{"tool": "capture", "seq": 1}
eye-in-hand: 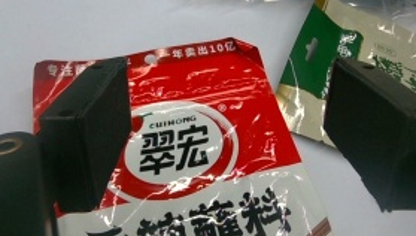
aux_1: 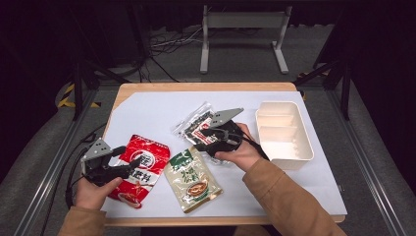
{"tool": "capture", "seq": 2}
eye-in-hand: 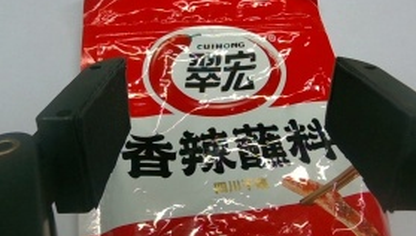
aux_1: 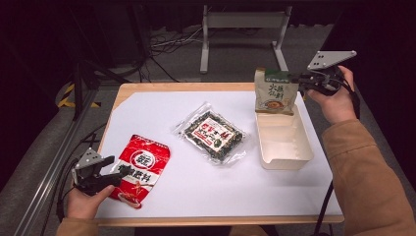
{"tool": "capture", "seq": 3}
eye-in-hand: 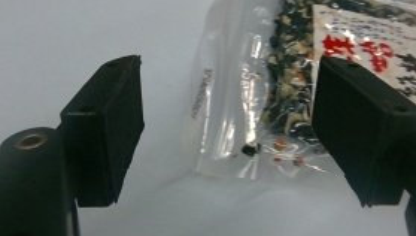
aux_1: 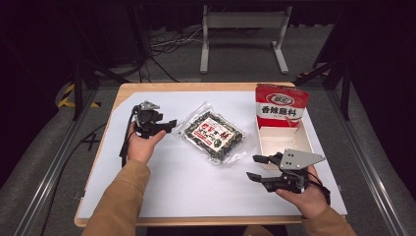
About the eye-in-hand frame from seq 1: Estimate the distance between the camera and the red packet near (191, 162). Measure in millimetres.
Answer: about 198 mm
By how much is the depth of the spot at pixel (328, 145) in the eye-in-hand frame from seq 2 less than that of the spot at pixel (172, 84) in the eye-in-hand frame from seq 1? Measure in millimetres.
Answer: 45 mm
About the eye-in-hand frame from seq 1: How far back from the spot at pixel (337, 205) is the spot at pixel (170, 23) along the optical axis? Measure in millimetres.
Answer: about 69 mm
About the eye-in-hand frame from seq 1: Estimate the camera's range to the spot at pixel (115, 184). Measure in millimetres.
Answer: about 187 mm
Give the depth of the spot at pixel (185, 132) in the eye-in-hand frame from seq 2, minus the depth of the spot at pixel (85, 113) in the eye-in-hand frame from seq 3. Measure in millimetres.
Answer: 99 mm
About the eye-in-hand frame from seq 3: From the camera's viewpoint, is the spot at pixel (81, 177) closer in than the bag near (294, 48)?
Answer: yes
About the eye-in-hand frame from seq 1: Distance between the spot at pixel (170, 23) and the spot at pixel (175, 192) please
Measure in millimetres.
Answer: about 143 mm
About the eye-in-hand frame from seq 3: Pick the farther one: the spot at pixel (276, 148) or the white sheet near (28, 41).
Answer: the white sheet near (28, 41)
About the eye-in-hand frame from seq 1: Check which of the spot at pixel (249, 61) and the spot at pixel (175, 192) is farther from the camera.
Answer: the spot at pixel (249, 61)
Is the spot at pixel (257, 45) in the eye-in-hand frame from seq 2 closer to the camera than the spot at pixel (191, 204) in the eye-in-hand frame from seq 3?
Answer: no
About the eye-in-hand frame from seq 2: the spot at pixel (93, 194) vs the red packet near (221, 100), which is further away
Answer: the red packet near (221, 100)
